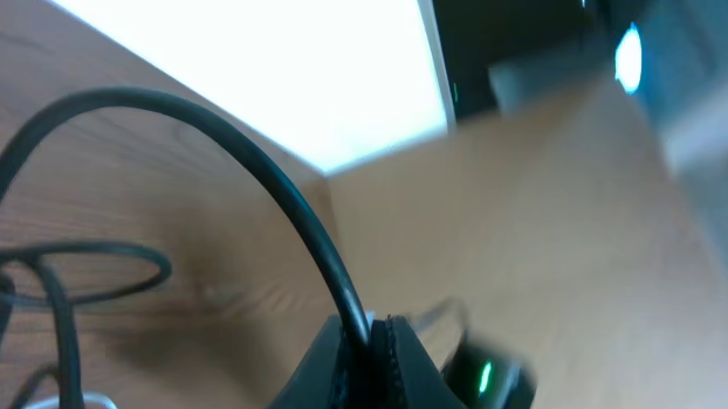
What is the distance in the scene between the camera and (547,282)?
85.0 cm

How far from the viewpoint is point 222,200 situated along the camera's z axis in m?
0.57

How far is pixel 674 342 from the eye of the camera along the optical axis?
759 millimetres

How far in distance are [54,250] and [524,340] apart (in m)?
0.86

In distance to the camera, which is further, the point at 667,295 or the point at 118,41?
the point at 667,295

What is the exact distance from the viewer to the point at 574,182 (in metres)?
0.86

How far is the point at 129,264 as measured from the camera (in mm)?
380

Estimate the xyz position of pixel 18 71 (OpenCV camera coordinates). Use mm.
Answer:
(-309, -119, 341)

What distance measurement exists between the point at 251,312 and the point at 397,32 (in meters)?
0.48

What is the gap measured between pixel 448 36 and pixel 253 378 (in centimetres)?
66.8

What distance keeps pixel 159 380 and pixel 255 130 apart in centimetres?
49.6

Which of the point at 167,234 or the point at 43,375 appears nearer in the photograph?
the point at 43,375

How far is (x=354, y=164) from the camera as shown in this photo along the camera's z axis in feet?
3.38

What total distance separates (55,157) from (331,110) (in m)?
0.50

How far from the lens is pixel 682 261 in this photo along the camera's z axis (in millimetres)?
774

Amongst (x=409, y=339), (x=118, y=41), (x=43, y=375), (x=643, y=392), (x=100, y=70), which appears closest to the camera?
(x=409, y=339)

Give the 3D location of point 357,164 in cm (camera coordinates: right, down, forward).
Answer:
(-1.7, -10.9, 102.8)

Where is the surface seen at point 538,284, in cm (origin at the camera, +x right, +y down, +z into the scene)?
(39.8, 18.2, 85.5)

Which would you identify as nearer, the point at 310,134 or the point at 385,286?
the point at 310,134

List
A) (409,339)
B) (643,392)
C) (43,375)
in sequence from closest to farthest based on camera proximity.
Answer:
(409,339) < (43,375) < (643,392)

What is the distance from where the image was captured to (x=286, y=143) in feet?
2.77

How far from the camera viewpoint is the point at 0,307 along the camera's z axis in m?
0.27

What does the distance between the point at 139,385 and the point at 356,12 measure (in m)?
0.52
